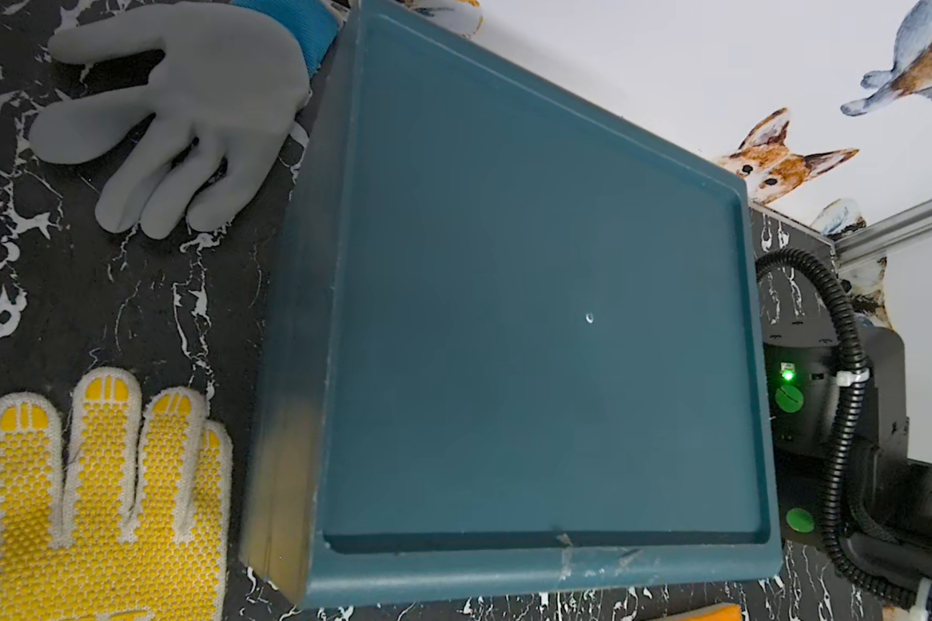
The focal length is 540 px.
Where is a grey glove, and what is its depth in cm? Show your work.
Location: (179, 113)
Edges: (154, 237), (185, 2)
Span in the image = √((185 - 154)² + (237 - 2)²) = 237 px
True span ≈ 14.7 cm
Distance from the camera = focal length × true span / span in the image = 540 × 14.7 / 237 = 33.5 cm
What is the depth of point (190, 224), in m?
0.328
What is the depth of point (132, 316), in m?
0.316
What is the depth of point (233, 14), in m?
0.356
